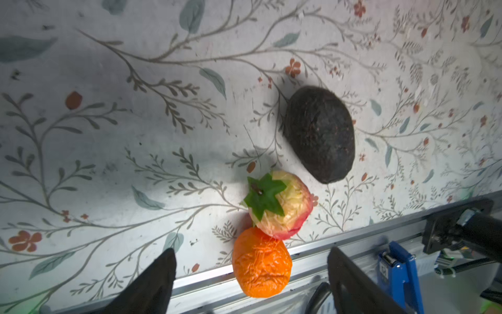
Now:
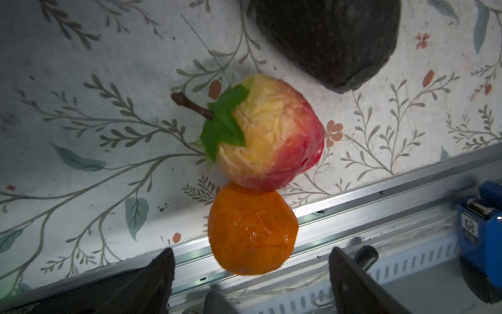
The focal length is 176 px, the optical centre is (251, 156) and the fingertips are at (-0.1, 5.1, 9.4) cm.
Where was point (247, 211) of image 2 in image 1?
[266, 251]
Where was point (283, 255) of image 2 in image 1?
[283, 282]
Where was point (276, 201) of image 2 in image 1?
[281, 246]
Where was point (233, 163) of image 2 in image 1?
[270, 222]
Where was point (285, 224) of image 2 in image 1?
[286, 261]
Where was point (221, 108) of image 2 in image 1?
[268, 191]
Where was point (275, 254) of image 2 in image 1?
[279, 281]
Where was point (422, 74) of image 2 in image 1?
[361, 174]
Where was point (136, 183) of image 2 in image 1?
[180, 222]
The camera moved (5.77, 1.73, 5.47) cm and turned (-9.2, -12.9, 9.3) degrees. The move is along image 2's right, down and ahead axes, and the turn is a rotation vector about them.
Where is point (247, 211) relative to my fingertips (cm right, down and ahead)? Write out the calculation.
Same point in image 1: (266, 251)
Lens distortion: small
With the camera's turn undone = (266, 251) rotated by (9.2, 12.9, -9.3) degrees = (318, 214)
Parallax in x = 318 - 247 = 71 px
Pixels from centre = 318 - 251 = 67 px
Depth = (focal length * move right - pixels from centre * move ahead) / parallax = (176 * 5.77 - 67 * 5.47) / 71 = (1015.52 - 366.49) / 71 = 649.03 / 71 = 9.1 cm
Right of the camera: about -0.2 cm
Down from the camera: about 2.6 cm
From the fingertips = (right, down, depth) - fingertips = (-0.2, 2.6, 9.1) - (-0.1, 5.1, 9.4) = (-0.1, -2.5, -0.3) cm
Between the fingers? no
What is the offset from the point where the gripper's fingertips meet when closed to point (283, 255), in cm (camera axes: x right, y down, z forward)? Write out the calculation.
Same point in image 1: (283, 282)
Lens distortion: small
With the camera's turn undone = (283, 282) rotated by (9.2, 12.9, -9.3) degrees = (339, 242)
Parallax in x = 339 - 283 = 56 px
Pixels from centre = 339 - 251 = 88 px
Depth = (focal length * move right - pixels from centre * move ahead) / parallax = (176 * 5.77 - 88 * 5.47) / 56 = (1015.52 - 481.36) / 56 = 534.16 / 56 = 9.5 cm
Right of the camera: about 1.8 cm
Down from the camera: about 4.9 cm
From the fingertips = (right, down, depth) - fingertips = (1.8, 4.9, 9.5) - (-0.1, 5.1, 9.4) = (1.9, -0.2, 0.1) cm
Between the fingers? yes
